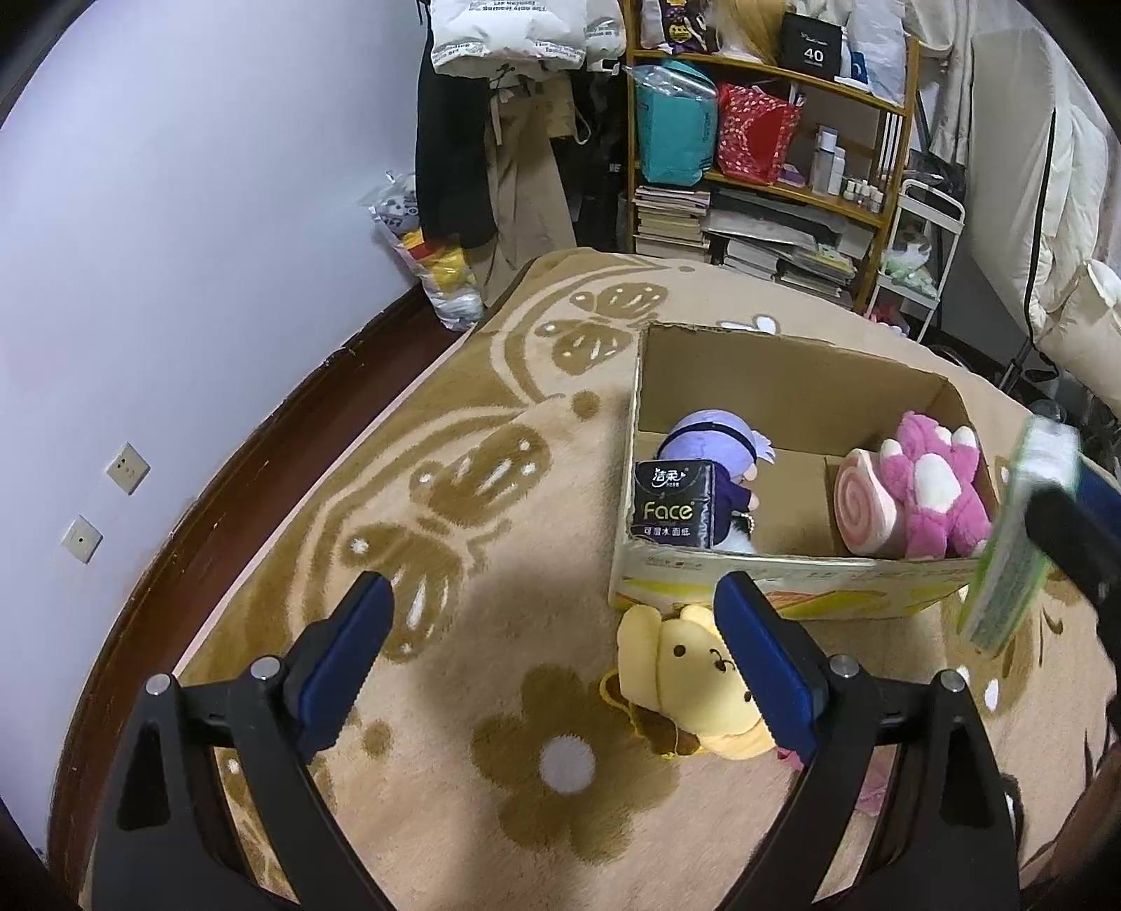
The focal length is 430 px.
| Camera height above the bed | 264 mm. |
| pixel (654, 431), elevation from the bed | 22 mm. |
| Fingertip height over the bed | 142 mm. |
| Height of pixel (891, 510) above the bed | 66 mm. |
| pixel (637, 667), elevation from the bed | 39 mm. |
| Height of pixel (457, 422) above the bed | 0 mm. |
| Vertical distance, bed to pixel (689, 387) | 73 mm. |
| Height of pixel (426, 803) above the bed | 0 mm. |
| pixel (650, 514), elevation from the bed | 70 mm. |
